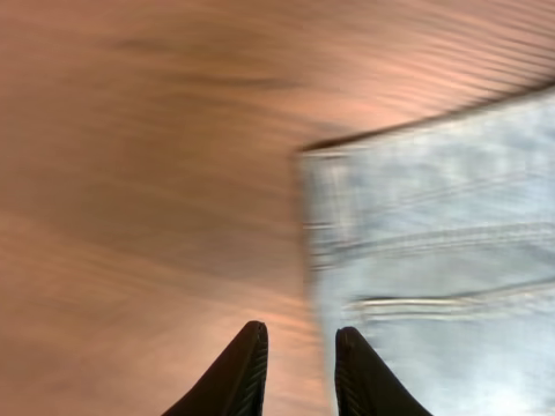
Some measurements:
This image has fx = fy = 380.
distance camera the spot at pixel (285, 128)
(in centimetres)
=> 20.6
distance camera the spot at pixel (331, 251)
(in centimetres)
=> 22.1
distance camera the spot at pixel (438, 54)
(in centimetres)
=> 19.0
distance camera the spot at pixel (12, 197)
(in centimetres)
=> 23.1
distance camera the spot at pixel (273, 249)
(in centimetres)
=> 22.4
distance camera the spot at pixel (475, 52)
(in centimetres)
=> 18.8
